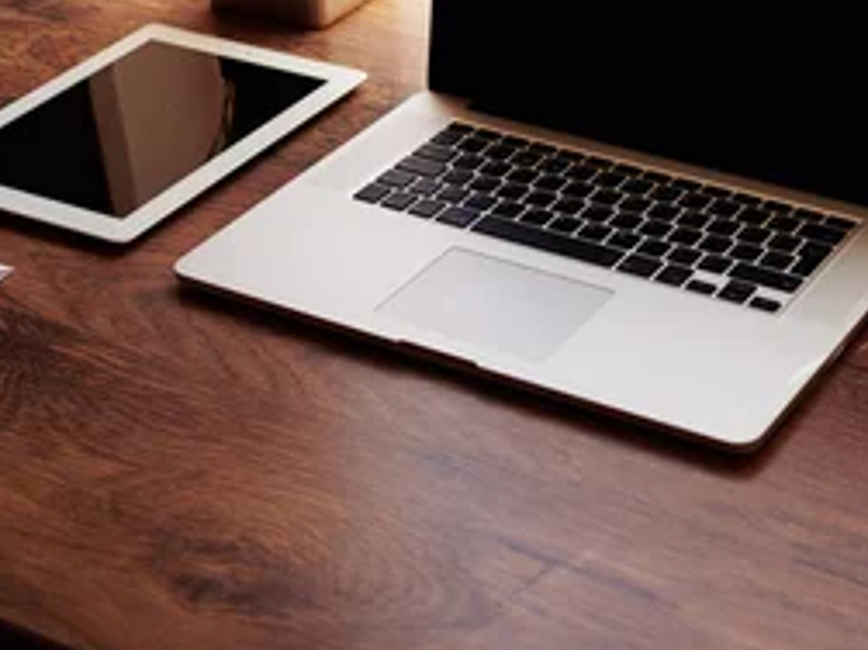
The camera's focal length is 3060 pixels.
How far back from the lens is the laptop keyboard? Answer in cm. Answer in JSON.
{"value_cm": 160}
